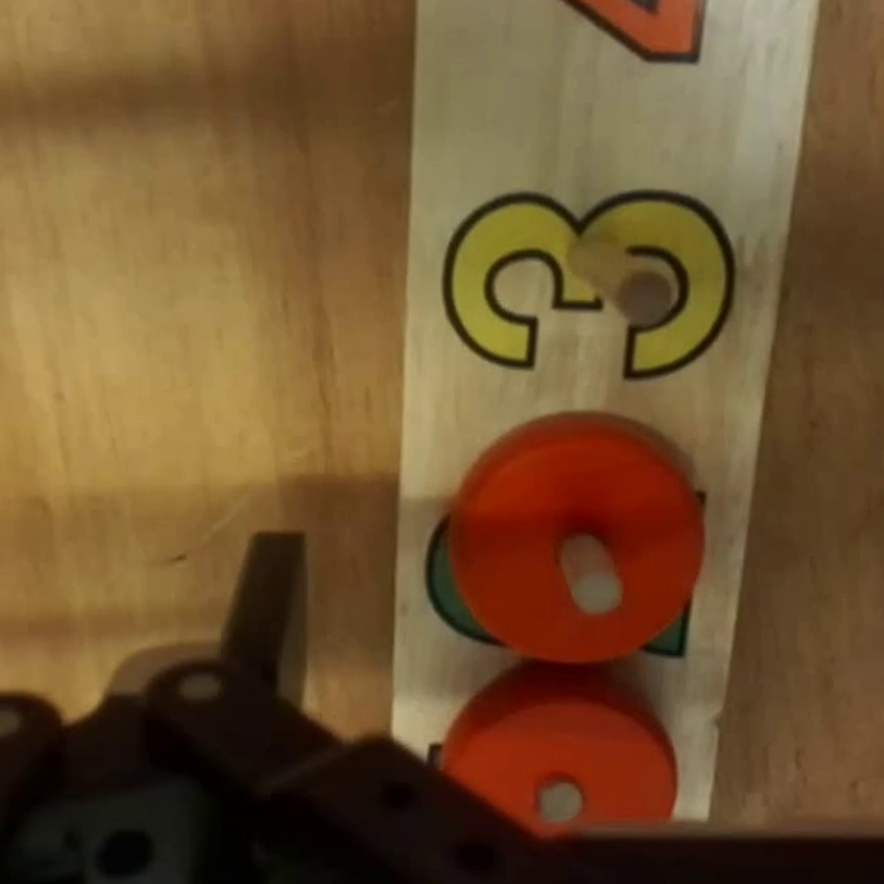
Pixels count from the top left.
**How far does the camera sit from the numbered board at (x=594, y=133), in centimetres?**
Around 16.6 centimetres.

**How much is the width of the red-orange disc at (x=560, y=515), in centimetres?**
My estimate is 4.0 centimetres.

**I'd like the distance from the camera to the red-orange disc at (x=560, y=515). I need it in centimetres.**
Close to 16.9 centimetres.

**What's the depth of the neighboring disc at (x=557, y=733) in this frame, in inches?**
Approximately 6.9 inches.

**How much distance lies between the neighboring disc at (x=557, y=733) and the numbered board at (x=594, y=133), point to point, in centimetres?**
Just about 9.1 centimetres.

